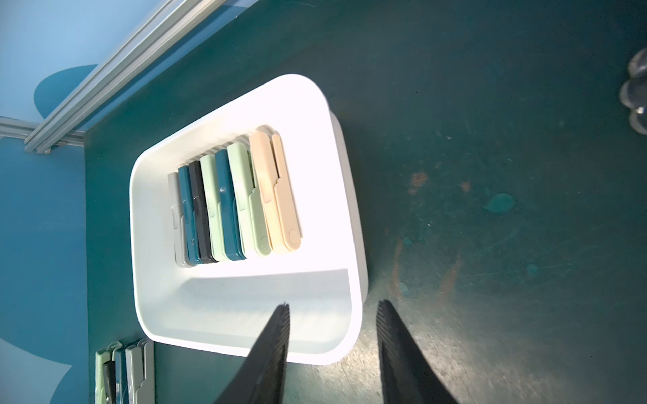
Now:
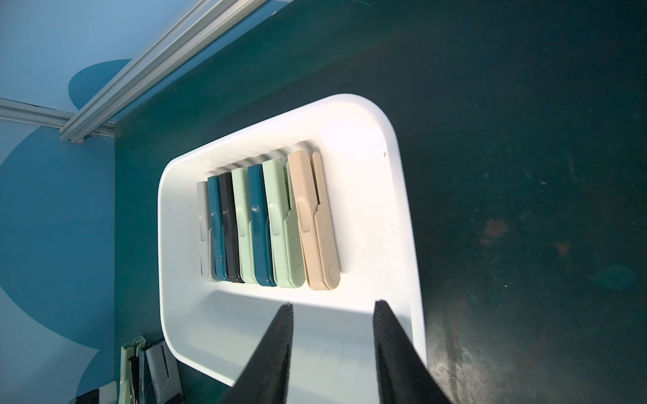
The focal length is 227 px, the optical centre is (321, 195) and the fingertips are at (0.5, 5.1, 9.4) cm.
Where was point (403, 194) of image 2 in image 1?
[346, 158]
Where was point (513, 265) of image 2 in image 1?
[432, 206]
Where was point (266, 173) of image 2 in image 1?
[231, 156]
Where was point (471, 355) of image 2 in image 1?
[408, 288]
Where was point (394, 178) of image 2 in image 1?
[337, 145]
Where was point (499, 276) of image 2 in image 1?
[423, 218]
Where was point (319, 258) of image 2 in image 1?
[279, 223]
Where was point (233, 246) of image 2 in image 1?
[204, 228]
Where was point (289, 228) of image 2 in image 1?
[254, 202]
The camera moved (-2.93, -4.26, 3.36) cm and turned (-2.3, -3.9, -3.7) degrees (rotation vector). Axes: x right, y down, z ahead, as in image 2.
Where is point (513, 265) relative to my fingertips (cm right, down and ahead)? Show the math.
In image 1: (432, 206)
Lens distortion: small
Without the rotation = (432, 206) rotated by (2.3, 3.9, 3.7) degrees = (451, 205)
Disparity in x = 451 - 513 = -62 px
Pixels from centre = 451 - 321 = 130 px
Depth = (focal length · move right - pixels from centre · move ahead) / disparity = (227 · (-2.93) - 130 · 3.36) / (-62) = (-665.11 - 436.8) / (-62) = -1101.91 / (-62) = 17.8 cm
Right of the camera ≈ 15.0 cm
Down from the camera ≈ 5.1 cm
Offset = (right, down, depth) - fingertips = (15.0, 5.1, 17.8) - (0.5, 5.1, 9.4) = (14.5, 0.0, 8.4) cm
Between the fingers? no
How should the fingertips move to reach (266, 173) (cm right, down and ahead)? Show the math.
In image 1: (231, 156)
Lens distortion: small
Without the rotation = (231, 156) rotated by (2.3, 3.9, 3.7) degrees = (251, 142)
Disparity in y = 142 - 173 = -31 px
Pixels from centre = 142 - 195 = -53 px
Depth = (focal length · move down - pixels from centre · move ahead) / disparity = (227 · (-4.26) - (-53) · 3.36) / (-31) = (-967.02 - (-178.08)) / (-31) = -788.94 / (-31) = 25.4 cm
Right of the camera ≈ -6.2 cm
Down from the camera ≈ -2.3 cm
Offset = (right, down, depth) - fingertips = (-6.2, -2.3, 25.4) - (0.5, 5.1, 9.4) = (-6.7, -7.4, 16.0) cm
Between the fingers? no
